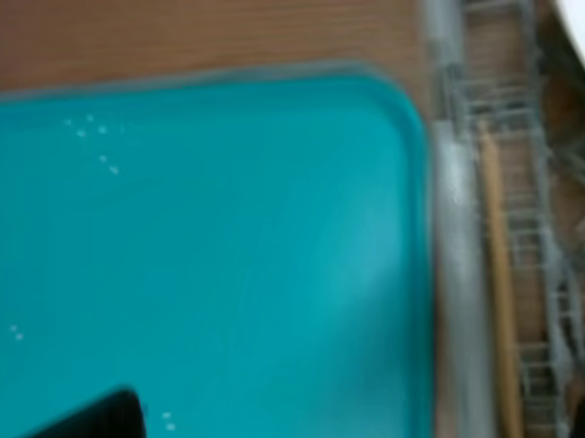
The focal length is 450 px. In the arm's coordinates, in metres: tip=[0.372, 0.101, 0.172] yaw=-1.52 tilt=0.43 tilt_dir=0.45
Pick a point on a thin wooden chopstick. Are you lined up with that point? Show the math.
Thin wooden chopstick: at (500, 278)
Where the gripper would land: (411, 298)
Offset right in the image ≈ 0.048 m
Offset up in the image ≈ 0.014 m
Image right, in the arm's axes = (cos(yaw), sin(yaw)) = (cos(-1.52), sin(-1.52)) = (0.051, -0.999)
Image up, in the arm's axes = (-sin(yaw), cos(yaw)) = (0.999, 0.051)
Move = offset right × image right + offset up × image up = 0.048 × (0.051, -0.999) + 0.014 × (0.999, 0.051) = (0.016, -0.047) m
Target = tip + move = (0.372, 0.101) + (0.016, -0.047) = (0.388, 0.054) m
Distance to move = √(0.016² + (-0.047)²) = 0.050 m
Lined up (within 0.02 m)? 0.050 ≥ 0.02, so no
